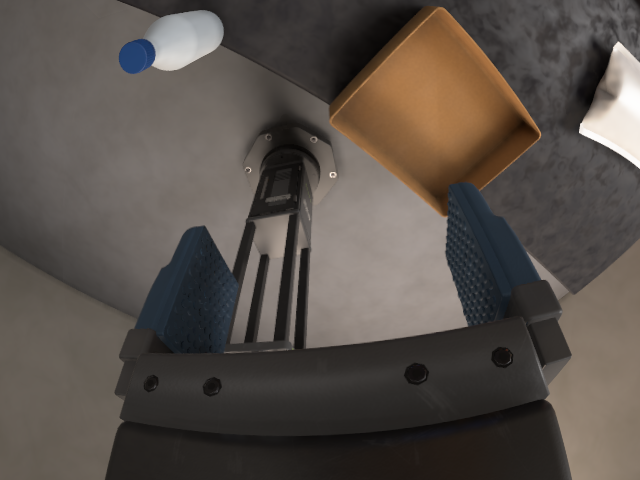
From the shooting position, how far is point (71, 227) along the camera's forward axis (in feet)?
5.18

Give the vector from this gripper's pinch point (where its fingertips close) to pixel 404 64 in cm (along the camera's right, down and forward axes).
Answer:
(11.7, -25.1, 28.2)

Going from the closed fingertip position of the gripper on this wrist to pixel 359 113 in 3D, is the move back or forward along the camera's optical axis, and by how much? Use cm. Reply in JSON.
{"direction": "forward", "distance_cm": 33.6}

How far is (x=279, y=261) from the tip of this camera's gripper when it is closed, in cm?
161.3

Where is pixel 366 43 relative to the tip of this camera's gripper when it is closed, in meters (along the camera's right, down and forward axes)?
(0.061, -0.275, 0.268)

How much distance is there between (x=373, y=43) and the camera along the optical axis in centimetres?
39.8

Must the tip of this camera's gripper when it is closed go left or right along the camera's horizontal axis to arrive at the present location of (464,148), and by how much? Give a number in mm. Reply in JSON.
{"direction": "right", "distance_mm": 237}

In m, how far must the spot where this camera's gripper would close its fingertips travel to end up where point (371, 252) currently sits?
1.57

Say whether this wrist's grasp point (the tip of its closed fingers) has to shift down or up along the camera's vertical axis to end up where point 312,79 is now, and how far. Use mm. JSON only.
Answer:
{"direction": "up", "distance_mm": 233}

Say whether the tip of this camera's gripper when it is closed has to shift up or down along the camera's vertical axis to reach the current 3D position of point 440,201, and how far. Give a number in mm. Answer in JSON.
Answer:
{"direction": "up", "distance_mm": 69}

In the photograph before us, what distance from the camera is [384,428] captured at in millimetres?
51

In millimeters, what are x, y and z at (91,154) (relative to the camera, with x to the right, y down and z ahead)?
(-1101, -412, 1279)

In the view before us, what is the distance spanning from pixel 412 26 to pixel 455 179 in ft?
0.92

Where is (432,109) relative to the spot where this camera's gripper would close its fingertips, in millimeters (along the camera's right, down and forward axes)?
(169, -201, 325)

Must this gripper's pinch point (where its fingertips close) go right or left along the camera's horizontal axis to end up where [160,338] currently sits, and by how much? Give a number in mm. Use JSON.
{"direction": "left", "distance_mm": 53}

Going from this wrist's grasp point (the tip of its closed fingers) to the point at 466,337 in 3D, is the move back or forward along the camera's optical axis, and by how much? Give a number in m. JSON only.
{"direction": "back", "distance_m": 0.071}

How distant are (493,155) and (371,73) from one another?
26.4 cm

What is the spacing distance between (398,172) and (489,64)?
0.22 m

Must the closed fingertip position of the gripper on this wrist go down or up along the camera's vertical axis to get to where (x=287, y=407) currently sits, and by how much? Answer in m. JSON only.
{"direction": "down", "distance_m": 0.032}

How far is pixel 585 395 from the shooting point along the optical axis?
1.48m
